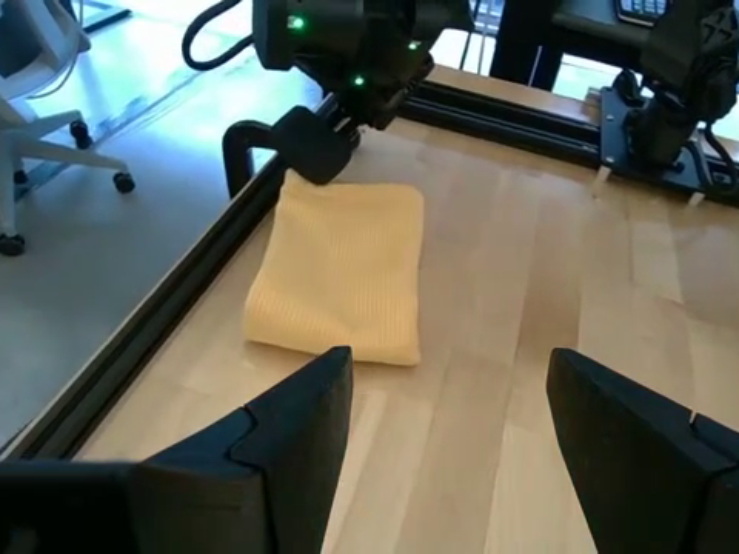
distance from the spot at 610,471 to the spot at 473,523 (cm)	24.2
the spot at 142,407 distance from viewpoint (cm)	32.7
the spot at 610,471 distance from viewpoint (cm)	7.7
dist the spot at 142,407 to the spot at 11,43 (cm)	145.7
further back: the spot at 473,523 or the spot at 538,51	spot at 538,51
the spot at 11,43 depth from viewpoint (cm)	135.5
